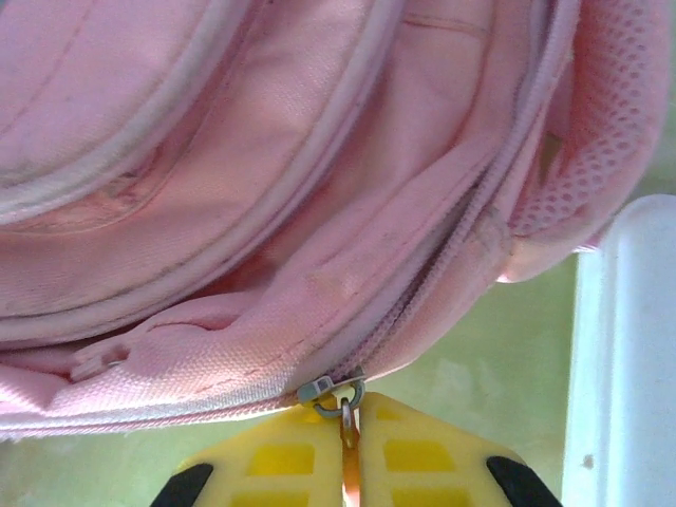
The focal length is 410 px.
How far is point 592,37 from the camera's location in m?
0.101

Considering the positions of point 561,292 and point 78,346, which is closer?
point 78,346

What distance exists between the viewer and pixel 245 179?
105 millimetres

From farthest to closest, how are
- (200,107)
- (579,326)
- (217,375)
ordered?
(579,326) → (200,107) → (217,375)

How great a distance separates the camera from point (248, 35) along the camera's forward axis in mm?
107

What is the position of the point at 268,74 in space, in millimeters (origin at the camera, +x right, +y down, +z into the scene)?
(-18, -46, 105)

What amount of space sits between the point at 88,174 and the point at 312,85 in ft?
0.192

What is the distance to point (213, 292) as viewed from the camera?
0.364 ft

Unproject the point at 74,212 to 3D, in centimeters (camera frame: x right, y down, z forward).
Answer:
(-7.0, -1.1, 10.7)

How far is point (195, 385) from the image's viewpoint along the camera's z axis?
87mm

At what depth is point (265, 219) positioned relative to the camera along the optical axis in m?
0.105

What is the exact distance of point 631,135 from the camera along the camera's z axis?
95mm

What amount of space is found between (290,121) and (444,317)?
6.1 cm

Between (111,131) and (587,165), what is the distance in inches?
4.50

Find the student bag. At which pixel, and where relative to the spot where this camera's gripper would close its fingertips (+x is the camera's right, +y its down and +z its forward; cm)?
(264, 158), offset (-2.1, -6.1, 1.2)

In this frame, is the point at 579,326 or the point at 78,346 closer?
the point at 78,346

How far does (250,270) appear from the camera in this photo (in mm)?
111

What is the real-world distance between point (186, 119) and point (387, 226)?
6.0 centimetres
